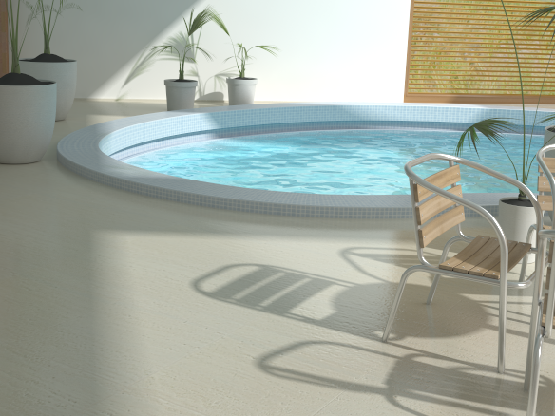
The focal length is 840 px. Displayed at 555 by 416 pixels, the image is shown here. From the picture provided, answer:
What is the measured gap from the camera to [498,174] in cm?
371

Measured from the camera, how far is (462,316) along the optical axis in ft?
12.6

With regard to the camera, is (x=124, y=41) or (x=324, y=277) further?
(x=124, y=41)

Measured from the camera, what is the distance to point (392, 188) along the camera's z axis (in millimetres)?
7655

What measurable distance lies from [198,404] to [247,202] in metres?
2.70

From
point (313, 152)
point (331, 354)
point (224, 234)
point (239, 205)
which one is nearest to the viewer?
point (331, 354)

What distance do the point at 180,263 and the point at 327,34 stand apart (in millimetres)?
7690

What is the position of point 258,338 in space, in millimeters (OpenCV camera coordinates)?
(-76, 534, 3481)

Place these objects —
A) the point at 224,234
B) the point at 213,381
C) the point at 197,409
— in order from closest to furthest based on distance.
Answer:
the point at 197,409
the point at 213,381
the point at 224,234

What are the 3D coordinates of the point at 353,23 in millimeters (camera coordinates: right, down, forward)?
(1045, -2557, 11558)

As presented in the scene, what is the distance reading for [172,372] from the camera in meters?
3.14

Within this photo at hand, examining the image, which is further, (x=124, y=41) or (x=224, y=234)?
(x=124, y=41)

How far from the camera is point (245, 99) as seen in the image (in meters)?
10.9

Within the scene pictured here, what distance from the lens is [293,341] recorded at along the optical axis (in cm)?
347

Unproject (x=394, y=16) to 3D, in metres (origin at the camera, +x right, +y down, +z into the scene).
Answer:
(1.64, -2.67, 11.67)

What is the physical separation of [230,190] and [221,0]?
19.5 ft

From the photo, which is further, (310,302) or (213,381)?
(310,302)

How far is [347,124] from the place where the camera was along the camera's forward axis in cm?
1116

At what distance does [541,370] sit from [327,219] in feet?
7.56

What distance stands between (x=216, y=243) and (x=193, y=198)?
0.92 metres

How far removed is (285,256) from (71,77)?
5216 mm

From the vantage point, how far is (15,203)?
5.49 metres

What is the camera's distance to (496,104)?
40.4 feet
